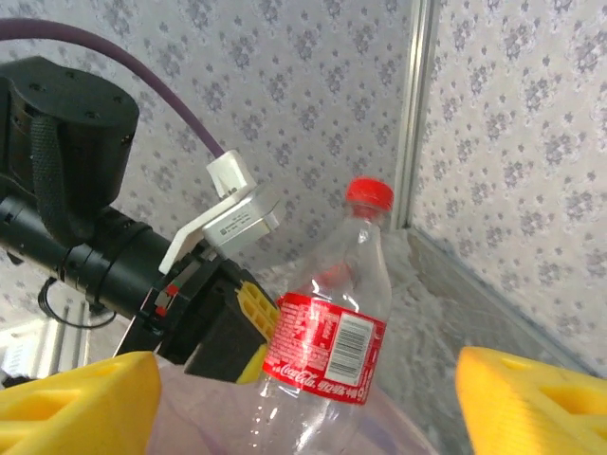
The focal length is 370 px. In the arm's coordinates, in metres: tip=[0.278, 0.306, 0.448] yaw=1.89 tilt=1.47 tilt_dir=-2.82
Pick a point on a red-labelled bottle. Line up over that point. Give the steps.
Red-labelled bottle: pixel (323, 351)
Going straight down, the gripper lands: below the image
Gap right in the image ≈ 0.007 m
Gap up in the image ≈ 0.067 m
Image right, in the arm's axes = (cos(yaw), sin(yaw)) = (cos(1.89), sin(1.89)) = (-0.314, 0.949)
Image up, in the arm's axes = (-sin(yaw), cos(yaw)) = (-0.949, -0.314)
Move = gap right × image right + gap up × image up = 0.007 × (-0.314, 0.949) + 0.067 × (-0.949, -0.314) = (-0.066, -0.014) m
New position = tip + move = (0.278, 0.306) + (-0.066, -0.014) = (0.212, 0.292) m
Distance to move = √((-0.066)² + (-0.014)²) = 0.067 m
Already lined up (within 0.02 m)? 0.067 ≥ 0.02, so no
